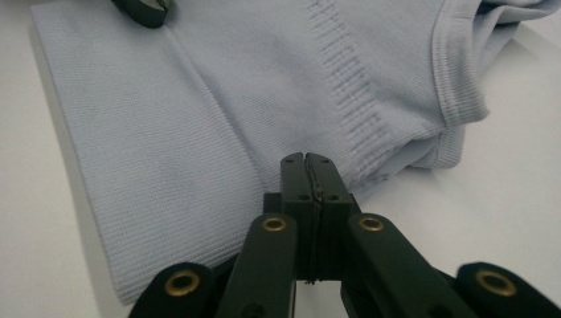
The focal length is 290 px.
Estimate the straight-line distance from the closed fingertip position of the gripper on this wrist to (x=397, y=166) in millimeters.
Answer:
38

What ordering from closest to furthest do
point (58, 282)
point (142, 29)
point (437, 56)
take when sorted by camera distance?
point (58, 282)
point (437, 56)
point (142, 29)

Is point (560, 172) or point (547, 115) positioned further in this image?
point (547, 115)

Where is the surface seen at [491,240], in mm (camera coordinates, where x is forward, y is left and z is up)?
(123, -91, -35)

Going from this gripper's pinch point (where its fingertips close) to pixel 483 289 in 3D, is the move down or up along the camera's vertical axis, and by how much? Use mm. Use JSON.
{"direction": "down", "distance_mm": 18}

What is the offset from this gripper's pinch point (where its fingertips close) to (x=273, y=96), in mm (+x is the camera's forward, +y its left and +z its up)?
(3, 11, 32)

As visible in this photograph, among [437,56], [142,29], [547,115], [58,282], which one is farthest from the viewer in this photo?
[547,115]

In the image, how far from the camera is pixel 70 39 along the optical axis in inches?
5.43

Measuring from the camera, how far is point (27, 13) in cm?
15.2

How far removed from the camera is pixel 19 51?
0.139 metres

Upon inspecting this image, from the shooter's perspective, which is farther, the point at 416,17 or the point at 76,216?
the point at 416,17

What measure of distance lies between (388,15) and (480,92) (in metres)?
0.050

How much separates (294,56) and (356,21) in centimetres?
3.2

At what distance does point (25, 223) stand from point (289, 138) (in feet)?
0.314

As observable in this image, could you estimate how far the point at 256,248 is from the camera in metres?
0.062

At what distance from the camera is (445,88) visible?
10.9cm

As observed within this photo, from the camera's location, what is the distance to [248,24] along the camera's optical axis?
136 millimetres

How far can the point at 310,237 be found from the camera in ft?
0.248

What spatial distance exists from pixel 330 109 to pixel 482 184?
0.289ft

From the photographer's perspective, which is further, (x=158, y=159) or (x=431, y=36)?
(x=431, y=36)

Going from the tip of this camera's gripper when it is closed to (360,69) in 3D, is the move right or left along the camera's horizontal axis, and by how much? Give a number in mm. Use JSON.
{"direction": "right", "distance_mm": 25}

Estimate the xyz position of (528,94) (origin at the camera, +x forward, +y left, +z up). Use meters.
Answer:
(0.185, -0.161, 0.042)

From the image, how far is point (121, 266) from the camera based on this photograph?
0.076 meters

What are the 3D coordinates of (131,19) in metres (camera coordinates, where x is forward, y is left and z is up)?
(0.144, 0.075, 0.070)

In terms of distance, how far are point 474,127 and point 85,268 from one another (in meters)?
0.193

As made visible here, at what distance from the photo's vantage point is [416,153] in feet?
0.395

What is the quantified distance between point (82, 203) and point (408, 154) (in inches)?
5.05
